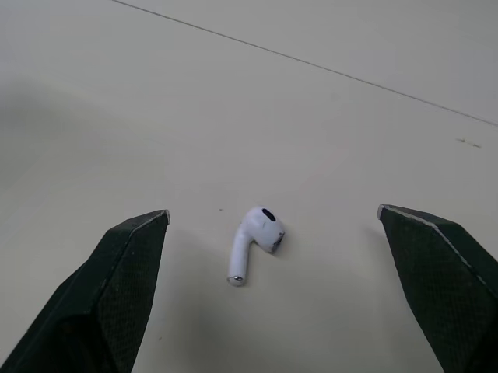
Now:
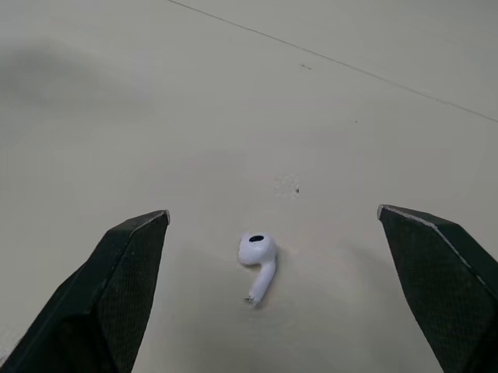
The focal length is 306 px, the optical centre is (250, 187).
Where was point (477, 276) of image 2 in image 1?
on the gripper
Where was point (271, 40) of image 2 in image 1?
[385, 98]
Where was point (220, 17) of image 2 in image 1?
[303, 66]
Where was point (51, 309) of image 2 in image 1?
on the gripper
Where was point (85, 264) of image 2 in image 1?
on the gripper
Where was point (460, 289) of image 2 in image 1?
on the gripper
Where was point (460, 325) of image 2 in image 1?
on the gripper
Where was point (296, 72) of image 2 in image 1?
[443, 153]
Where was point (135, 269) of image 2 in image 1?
on the gripper
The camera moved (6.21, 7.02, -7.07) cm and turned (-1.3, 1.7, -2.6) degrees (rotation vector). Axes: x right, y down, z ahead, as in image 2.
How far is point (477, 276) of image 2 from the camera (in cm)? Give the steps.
In image 1: it moves with the camera, so can't triangulate
Estimated depth ≈ 6.0 cm
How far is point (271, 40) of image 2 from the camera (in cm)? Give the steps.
In image 1: (385, 98)
Lens distortion: small
Corrected for the turn = (385, 98) rotated by (1.3, -1.7, 2.6) degrees = (379, 98)
Disparity in x = 379 - 271 = 108 px
Pixels from centre = 379 - 250 = 129 px
Depth = (focal length * move right - pixels from centre * move ahead) / disparity = (306 * 6.21 - 129 * (-7.07)) / 108 = (1900.26 - (-912.03)) / 108 = 2812.29 / 108 = 26.0 cm
